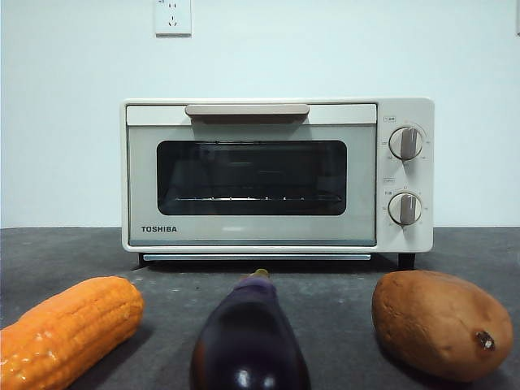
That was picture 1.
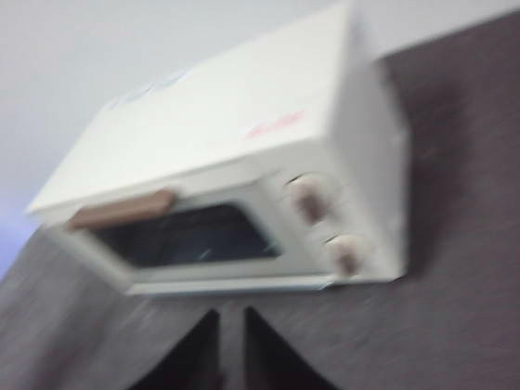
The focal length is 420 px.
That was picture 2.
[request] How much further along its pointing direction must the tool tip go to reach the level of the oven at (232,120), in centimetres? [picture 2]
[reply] About 24.8 cm
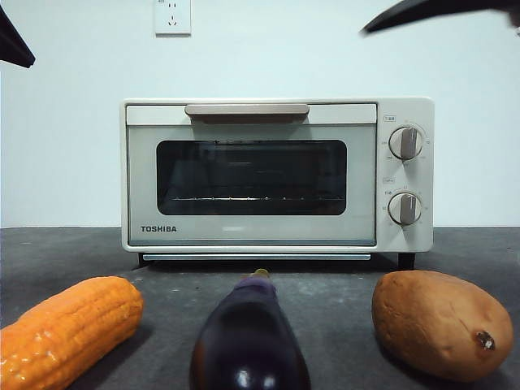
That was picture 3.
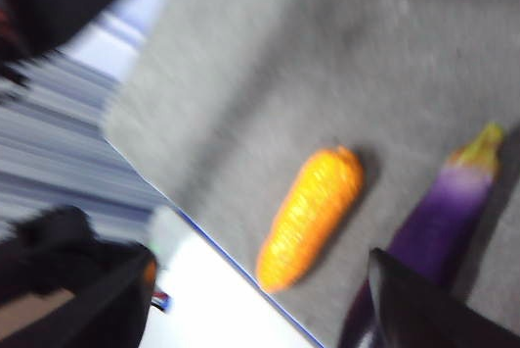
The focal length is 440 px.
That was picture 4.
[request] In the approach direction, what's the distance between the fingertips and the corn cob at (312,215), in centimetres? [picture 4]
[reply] About 20.5 cm
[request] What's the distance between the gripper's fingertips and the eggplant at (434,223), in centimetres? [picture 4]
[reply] About 18.8 cm
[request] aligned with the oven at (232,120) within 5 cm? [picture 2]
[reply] Yes
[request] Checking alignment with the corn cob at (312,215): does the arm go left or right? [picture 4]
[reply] Right
